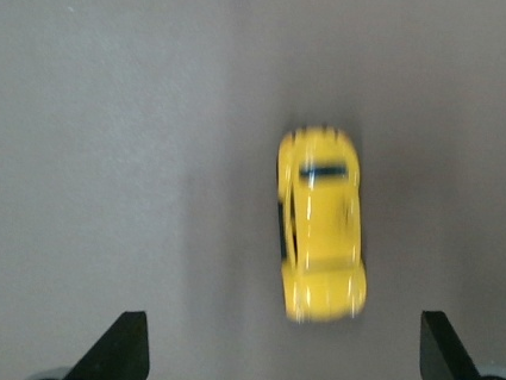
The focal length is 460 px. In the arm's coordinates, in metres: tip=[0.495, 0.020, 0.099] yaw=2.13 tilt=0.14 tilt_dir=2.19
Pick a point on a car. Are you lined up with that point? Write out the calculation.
Car: pixel (320, 242)
Where the gripper would land: (271, 239)
Gap right in the image: about 0.022 m
Gap up in the image: about 0.010 m
Image right, in the arm's axes = (cos(yaw), sin(yaw)) = (cos(2.13), sin(2.13)) = (-0.531, 0.848)
Image up, in the arm's axes = (-sin(yaw), cos(yaw)) = (-0.848, -0.531)
Move = gap right * image right + gap up * image up = 0.022 * (-0.531, 0.848) + 0.010 * (-0.848, -0.531) = (-0.020, 0.013) m
New position = tip + move = (0.495, 0.020) + (-0.020, 0.013) = (0.475, 0.033) m
Distance to move = sqrt((-0.020)^2 + 0.013^2) = 0.024 m
Lined up (within 0.02 m)? 0.024 >= 0.02, so no
